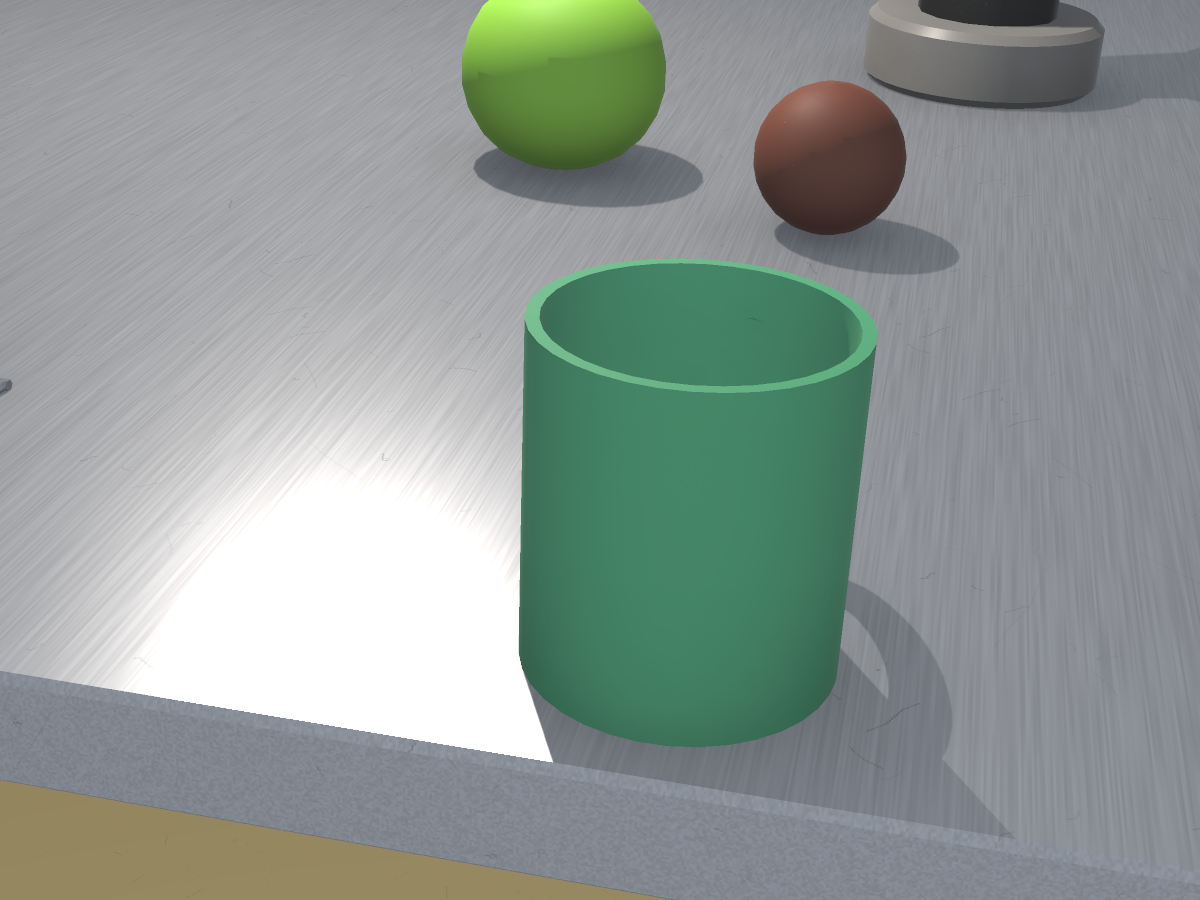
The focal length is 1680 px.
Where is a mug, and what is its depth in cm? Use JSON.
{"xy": [689, 496], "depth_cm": 32.0}
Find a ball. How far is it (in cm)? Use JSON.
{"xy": [829, 157], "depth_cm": 60.1}
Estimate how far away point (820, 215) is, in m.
0.614
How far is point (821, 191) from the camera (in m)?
0.606
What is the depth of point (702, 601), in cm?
33.1
